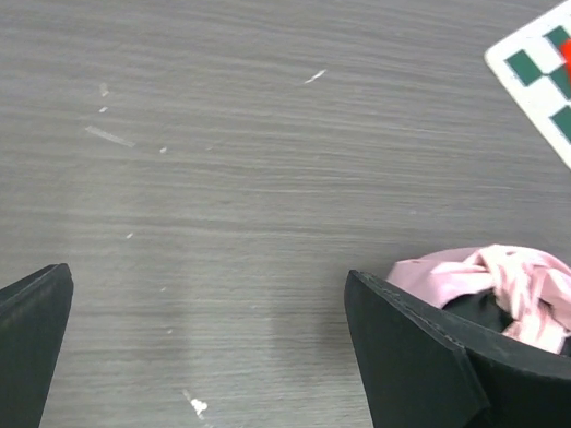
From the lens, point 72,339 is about 29.4 centimeters away.
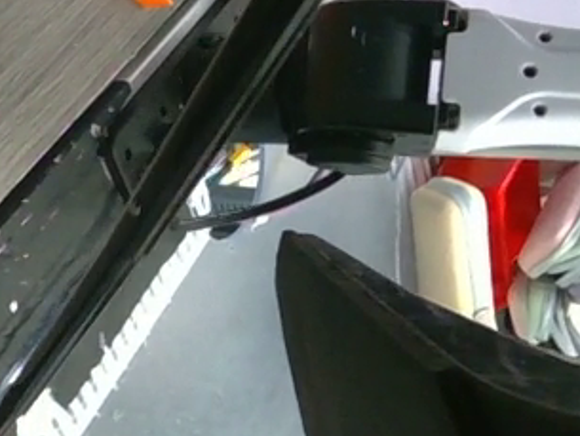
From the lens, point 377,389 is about 10.5 centimeters away.
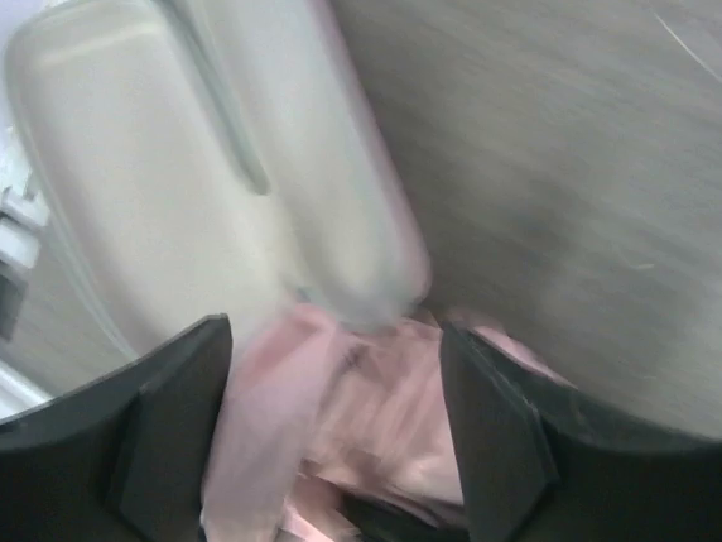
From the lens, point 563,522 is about 7.2 centimeters away.
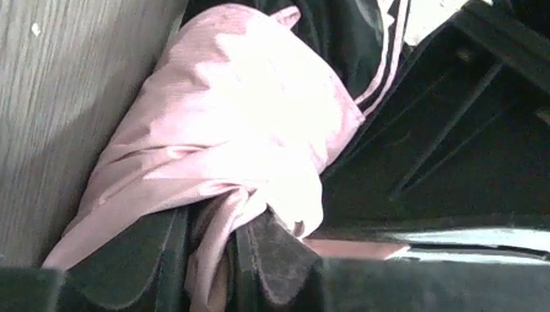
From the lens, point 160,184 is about 11.5 centimeters away.
